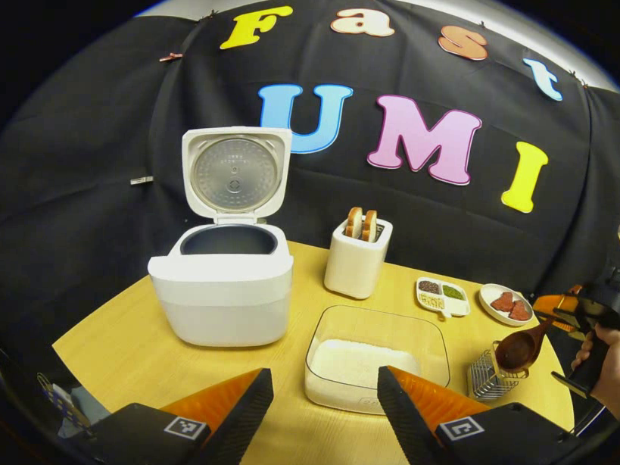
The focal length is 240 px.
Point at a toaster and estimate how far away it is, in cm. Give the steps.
Position in the image: (357, 259)
Endpoints: (329, 248), (383, 262)
Size in pixels = √((383 − 329)² + (262 − 248)²) = 56 px
Actual size ≈ 12.6 cm
Depth = focal length × actual size / size in pixels = 240 × 12.6 / 56 = 54.0 cm
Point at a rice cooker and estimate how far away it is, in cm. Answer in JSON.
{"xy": [222, 291], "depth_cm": 30.2}
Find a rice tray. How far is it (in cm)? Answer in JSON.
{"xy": [375, 356], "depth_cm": 39.4}
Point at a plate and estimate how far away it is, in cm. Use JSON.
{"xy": [507, 303], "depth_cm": 56.9}
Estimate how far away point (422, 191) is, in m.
0.685
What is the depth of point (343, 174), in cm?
72.1
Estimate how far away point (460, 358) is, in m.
0.410
